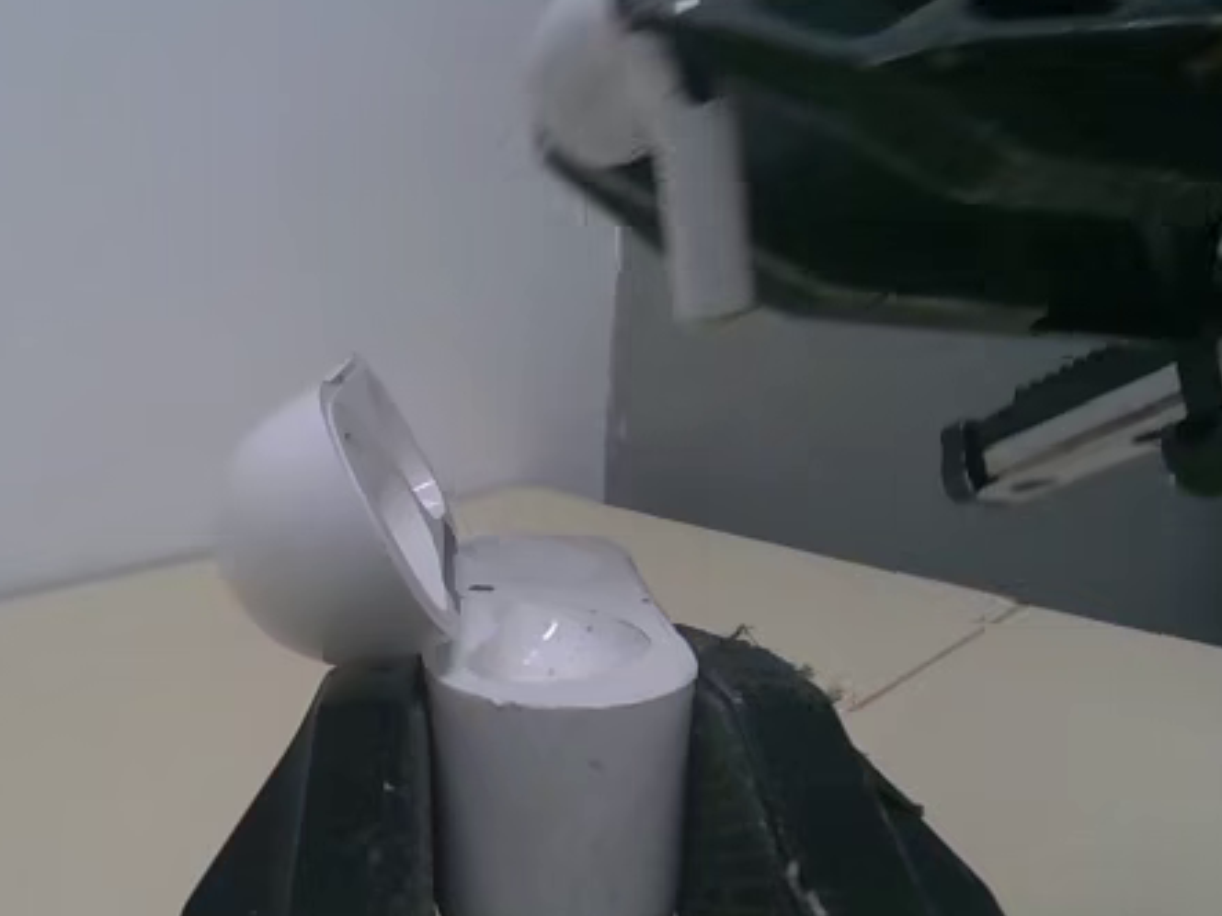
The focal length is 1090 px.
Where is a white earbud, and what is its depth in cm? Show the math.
Position in the image: (616, 103)
Edges: (554, 2), (755, 295)
Apparent size = sqrt((755 - 554)^2 + (295 - 2)^2) = 355 px
Physical size ≈ 3.1 cm
Distance = focal length * physical size / apparent size = 1090 * 3.1 / 355 = 9.5 cm
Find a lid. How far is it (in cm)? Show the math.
Position in the image: (335, 544)
Edges: (270, 418), (400, 655)
Apparent size = sqrt((400 - 270)^2 + (655 - 418)^2) = 270 px
Physical size ≈ 2.1 cm
Distance = focal length * physical size / apparent size = 1090 * 2.1 / 270 = 8.5 cm
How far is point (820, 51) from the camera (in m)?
0.074
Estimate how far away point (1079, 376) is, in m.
0.122
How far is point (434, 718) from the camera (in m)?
0.081
